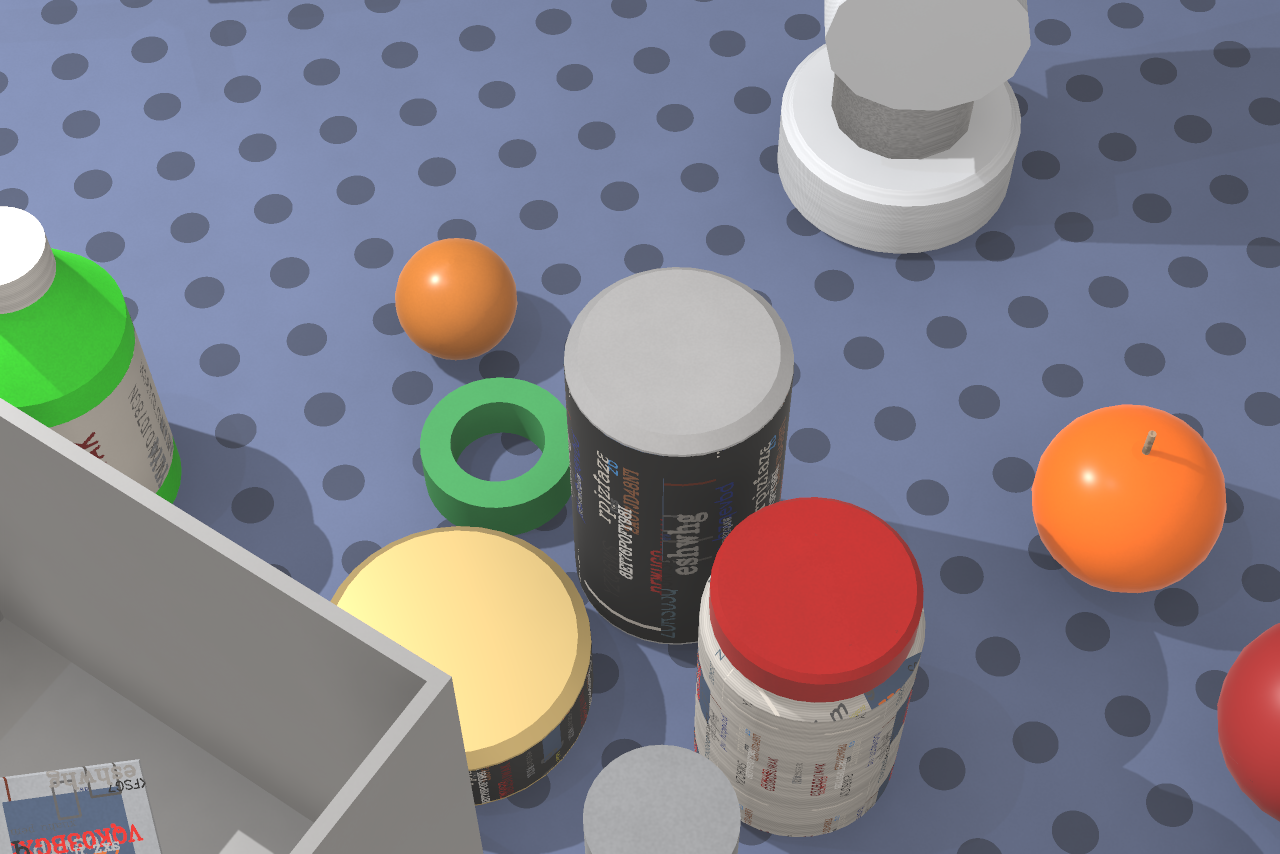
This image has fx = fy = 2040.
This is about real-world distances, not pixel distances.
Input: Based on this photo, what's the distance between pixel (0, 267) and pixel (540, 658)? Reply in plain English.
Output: The distance is about 19.7 centimeters.
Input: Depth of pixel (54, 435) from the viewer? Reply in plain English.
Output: I'd say 50.8 centimeters.
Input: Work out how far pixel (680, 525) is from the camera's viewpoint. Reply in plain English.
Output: The camera is 59.8 centimeters from pixel (680, 525).
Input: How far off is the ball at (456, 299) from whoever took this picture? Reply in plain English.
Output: 69.6 centimeters from the camera.
